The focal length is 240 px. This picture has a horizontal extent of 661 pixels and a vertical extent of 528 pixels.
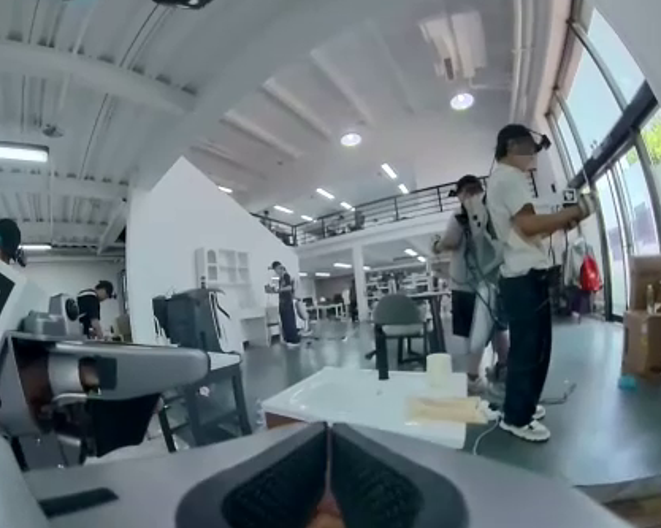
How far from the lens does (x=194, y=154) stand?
721.4 centimetres

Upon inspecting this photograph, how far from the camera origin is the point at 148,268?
265.5cm

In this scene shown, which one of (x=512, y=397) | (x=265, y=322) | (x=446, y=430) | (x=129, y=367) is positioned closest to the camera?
(x=129, y=367)

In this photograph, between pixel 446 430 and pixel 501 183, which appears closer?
pixel 446 430

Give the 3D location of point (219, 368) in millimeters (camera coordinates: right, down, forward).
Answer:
(-670, 605, 1253)

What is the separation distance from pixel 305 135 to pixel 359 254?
4.176m

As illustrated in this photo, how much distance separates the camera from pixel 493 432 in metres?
0.914

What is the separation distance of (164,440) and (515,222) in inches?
114.19

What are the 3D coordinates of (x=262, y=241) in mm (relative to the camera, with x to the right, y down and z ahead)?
(-1537, -522, 5340)

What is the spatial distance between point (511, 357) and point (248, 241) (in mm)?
4866

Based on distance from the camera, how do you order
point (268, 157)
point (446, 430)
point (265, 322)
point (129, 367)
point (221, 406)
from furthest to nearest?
point (268, 157) → point (265, 322) → point (221, 406) → point (446, 430) → point (129, 367)

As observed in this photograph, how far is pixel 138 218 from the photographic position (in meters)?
2.590

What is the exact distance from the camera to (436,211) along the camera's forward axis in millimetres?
6197

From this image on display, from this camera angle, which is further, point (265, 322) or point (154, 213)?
point (265, 322)

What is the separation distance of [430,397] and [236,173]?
960.0 cm

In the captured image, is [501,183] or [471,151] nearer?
[501,183]

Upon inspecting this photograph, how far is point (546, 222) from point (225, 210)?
16.191ft

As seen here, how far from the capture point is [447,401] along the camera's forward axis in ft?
1.737

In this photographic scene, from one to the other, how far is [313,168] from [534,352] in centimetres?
846.1

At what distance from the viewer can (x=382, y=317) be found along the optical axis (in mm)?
2018

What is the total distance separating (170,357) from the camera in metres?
0.135

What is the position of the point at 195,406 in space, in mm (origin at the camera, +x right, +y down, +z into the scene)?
(-760, 764, 1067)

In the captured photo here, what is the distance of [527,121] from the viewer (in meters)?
4.448
